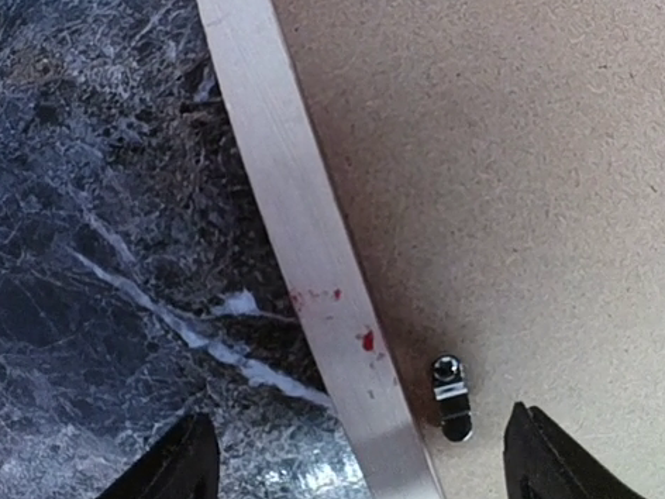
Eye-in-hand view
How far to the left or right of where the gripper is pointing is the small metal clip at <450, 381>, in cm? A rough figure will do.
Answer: 2 centimetres right to line up with the small metal clip at <450, 381>.
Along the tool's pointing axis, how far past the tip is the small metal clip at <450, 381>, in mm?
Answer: Estimated 16 millimetres.
